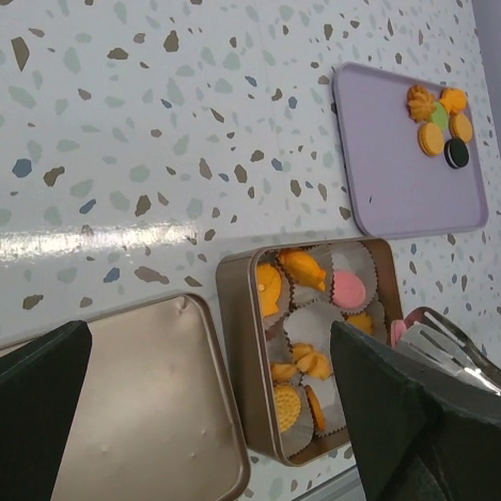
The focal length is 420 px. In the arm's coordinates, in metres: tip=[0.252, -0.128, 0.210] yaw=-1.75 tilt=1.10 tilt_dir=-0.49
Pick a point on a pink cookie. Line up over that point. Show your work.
Pink cookie: pixel (348, 287)
Going straight down, the gripper lands at: (83, 329)
Gap right in the picture ≈ 0.266 m
Gap up in the picture ≈ 0.045 m
Picture right, in the arm's axes = (cos(yaw), sin(yaw)) = (cos(-1.75), sin(-1.75)) = (-0.178, -0.984)
Picture up, in the arm's axes = (-sin(yaw), cos(yaw)) = (0.984, -0.178)
Move = gap right * picture right + gap up * picture up = 0.266 * (-0.178, -0.984) + 0.045 * (0.984, -0.178) = (-0.003, -0.270) m
New position = tip + move = (0.252, -0.128) + (-0.003, -0.270) = (0.249, -0.398) m
Length of the move = sqrt((-0.003)^2 + (-0.270)^2) = 0.270 m
Lined up already (within 0.02 m)? 0.270 >= 0.02, so no
